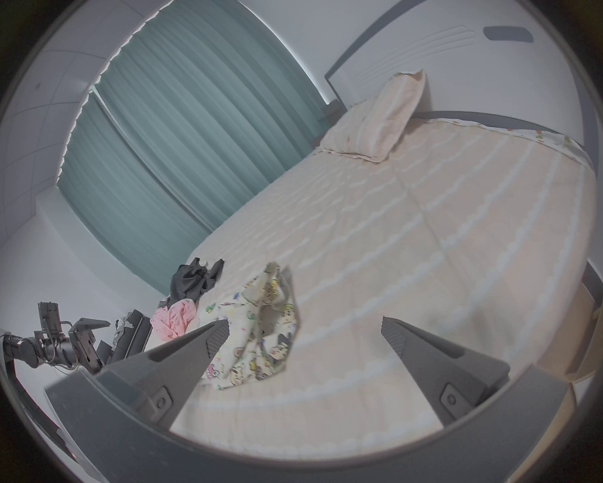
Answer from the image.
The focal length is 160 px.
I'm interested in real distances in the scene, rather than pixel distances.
Straight-line distance, point 323,97 to point 179,111: 1.340 metres.
Straight-line distance, point 160,158 to point 386,308: 2.015 metres.
Straight-line distance, point 264,93 to point 414,155: 1.467 metres.
Relative to the camera, point 264,93 sits at a depth of 1.123 metres.
Looking through the camera, point 386,308 is about 0.190 metres away.
The camera's distance to point 414,155 comes out to 0.366 metres.
Point 179,111 lies at roughly 1.006 metres from the camera.
